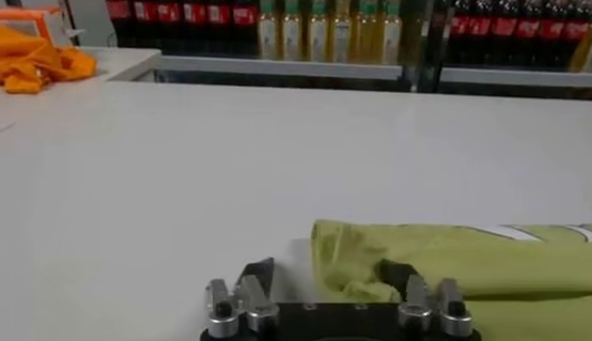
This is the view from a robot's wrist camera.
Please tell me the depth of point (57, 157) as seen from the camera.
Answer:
14.4 inches
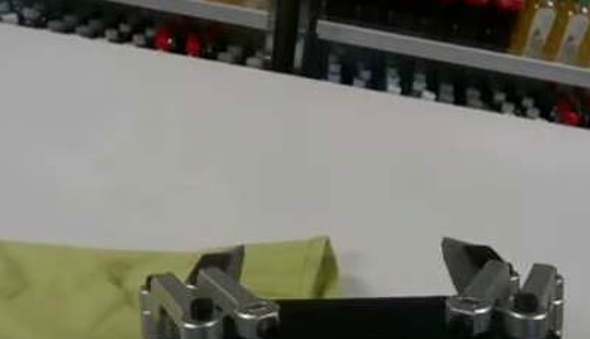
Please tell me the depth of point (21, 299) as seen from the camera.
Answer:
11.8 inches
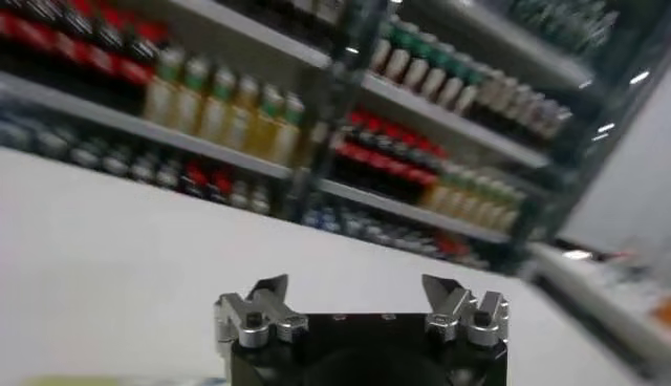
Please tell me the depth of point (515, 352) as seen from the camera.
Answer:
21.1 inches
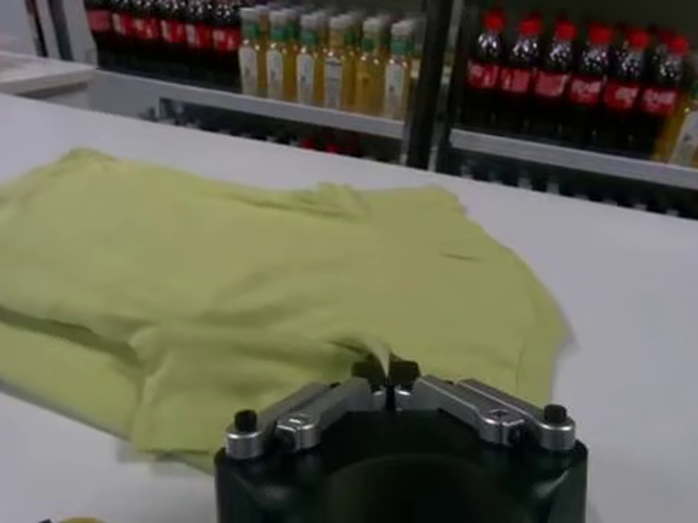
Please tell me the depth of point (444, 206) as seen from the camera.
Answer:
20.1 inches
